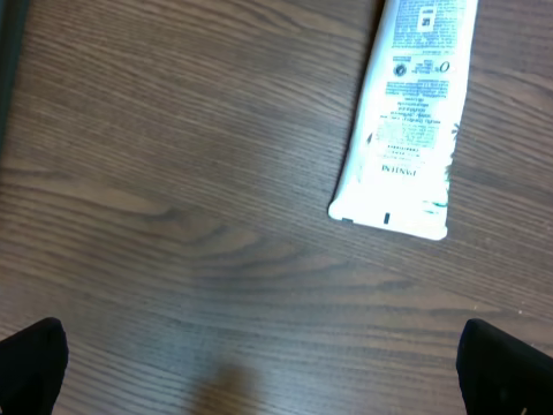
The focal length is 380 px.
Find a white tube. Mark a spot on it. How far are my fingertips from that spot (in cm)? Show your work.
Where the fingertips would meet: at (252, 341), depth: about 9.5 cm
White tube: at (391, 197), depth: about 23.9 cm
Ahead = object depth - fingertip depth = 23.9 - 9.5 = 14.4 cm
Right of the fingertips: about 8.7 cm
Down from the fingertips: about -4.1 cm
Total distance = sqrt(ahead^2 + right^2 + down^2) = sqrt(14.4^2 + 8.7^2 + (-4.1)^2) = 17.3 cm
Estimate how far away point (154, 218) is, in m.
0.272
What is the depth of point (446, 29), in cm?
21.8
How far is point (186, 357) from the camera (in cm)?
27.9
